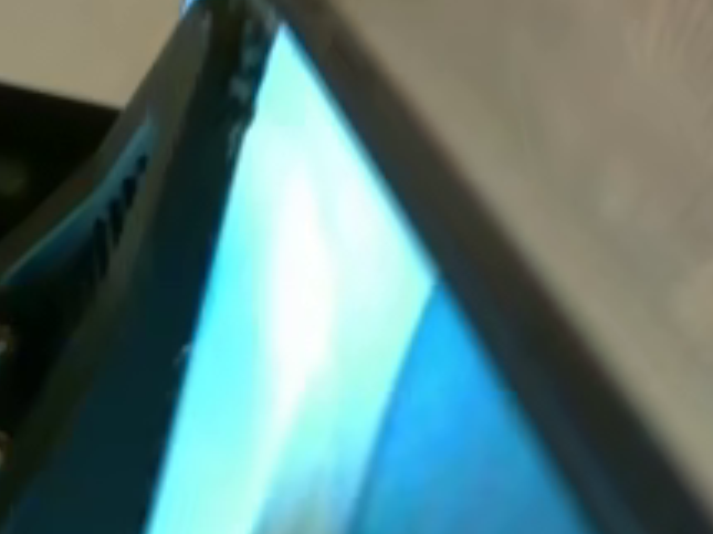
Prompt: How far does point (223, 432) lie from the point of view of this shot?
Options: 7.2 inches | 4.1 inches
Response: 4.1 inches

Prompt: Which lies at the greater depth: point (455, 475) or point (74, 31)?
Options: point (74, 31) | point (455, 475)
Response: point (74, 31)

Prompt: Tell me the distance from the camera to point (44, 436).
Options: 10.0 inches | 4.7 inches
Response: 4.7 inches

Prompt: What's the range from the camera to point (134, 512)?
Options: 4.8 inches | 8.3 inches
Response: 4.8 inches

Prompt: Is point (167, 21) farther from the camera than point (495, 469), or is it the other way around?
Options: point (167, 21) | point (495, 469)
Response: point (167, 21)

Prompt: distance point (134, 512) and point (167, 21)
Options: 29.5 inches | 54.4 inches | 16.0 inches | 8.7 inches
Response: 29.5 inches

